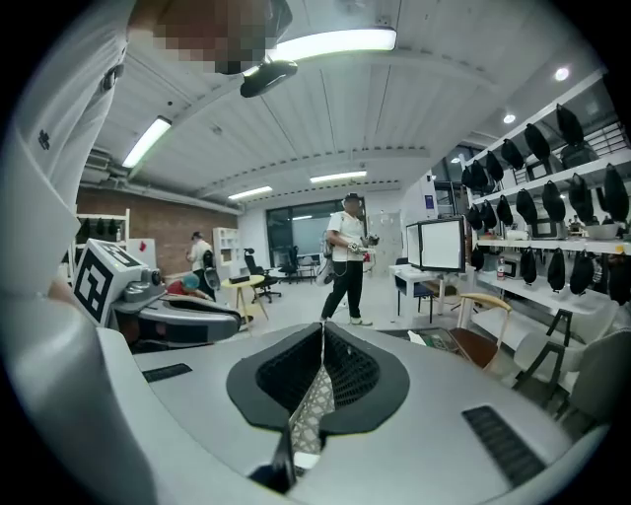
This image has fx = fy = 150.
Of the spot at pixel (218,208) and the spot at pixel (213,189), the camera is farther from the spot at pixel (218,208).
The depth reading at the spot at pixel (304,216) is 4.88 metres.
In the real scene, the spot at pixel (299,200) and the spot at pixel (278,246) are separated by 1.70 metres, point to point.
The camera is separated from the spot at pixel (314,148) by 2.46 metres.
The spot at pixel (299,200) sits 4.76 metres from the camera.
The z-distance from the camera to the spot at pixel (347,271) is 1.72 metres.
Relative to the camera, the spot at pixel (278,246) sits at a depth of 5.05 metres.
